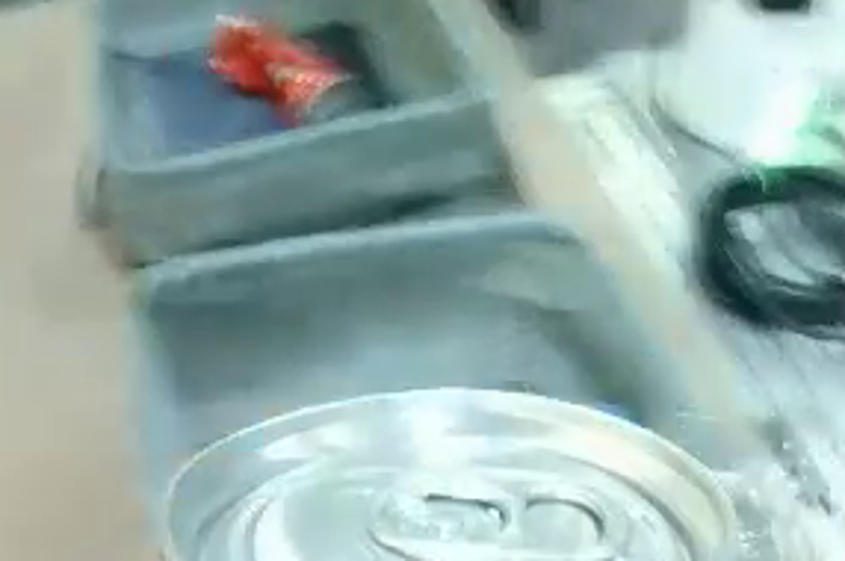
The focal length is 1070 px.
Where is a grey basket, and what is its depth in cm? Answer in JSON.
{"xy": [459, 302], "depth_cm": 52.9}
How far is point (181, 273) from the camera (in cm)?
46.2
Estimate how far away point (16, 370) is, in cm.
56.8
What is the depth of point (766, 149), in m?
0.83
